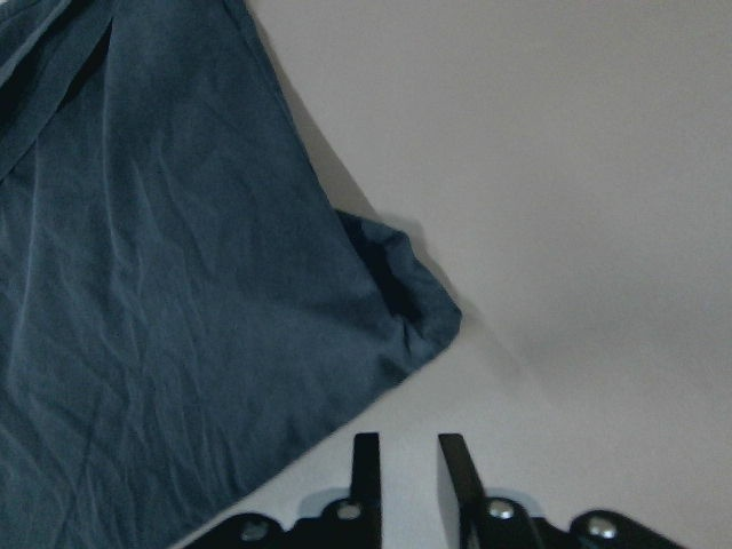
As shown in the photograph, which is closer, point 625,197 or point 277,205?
point 625,197

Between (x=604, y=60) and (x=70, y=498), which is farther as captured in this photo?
(x=70, y=498)

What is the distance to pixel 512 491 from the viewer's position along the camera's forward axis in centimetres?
19.3

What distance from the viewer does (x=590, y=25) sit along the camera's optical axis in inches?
8.80

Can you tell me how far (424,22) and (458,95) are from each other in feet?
0.15

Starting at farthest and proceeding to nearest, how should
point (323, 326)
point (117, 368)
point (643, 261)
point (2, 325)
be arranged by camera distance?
point (2, 325) → point (117, 368) → point (323, 326) → point (643, 261)

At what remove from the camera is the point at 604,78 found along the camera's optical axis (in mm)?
216

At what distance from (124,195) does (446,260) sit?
182 mm

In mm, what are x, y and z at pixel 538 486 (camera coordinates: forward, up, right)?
(189, -77, 61)

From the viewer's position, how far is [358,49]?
271 mm

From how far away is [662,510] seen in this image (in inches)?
6.75

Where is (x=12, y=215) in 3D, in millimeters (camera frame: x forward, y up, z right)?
(327, 35, -220)

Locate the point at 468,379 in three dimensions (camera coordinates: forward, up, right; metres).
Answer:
(0.213, -0.043, 0.041)

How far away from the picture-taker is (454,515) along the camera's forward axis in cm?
12.2

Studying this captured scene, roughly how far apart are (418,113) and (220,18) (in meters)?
0.13

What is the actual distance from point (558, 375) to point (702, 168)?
92mm

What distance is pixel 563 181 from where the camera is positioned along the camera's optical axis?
214 millimetres

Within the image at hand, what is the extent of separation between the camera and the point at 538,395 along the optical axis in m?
0.20

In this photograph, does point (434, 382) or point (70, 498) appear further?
point (70, 498)

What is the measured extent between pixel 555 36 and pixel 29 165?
312mm

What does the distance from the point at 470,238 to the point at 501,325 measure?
0.04 m

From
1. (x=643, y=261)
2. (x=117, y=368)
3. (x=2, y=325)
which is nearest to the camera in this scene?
(x=643, y=261)

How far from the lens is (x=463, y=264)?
22.5cm
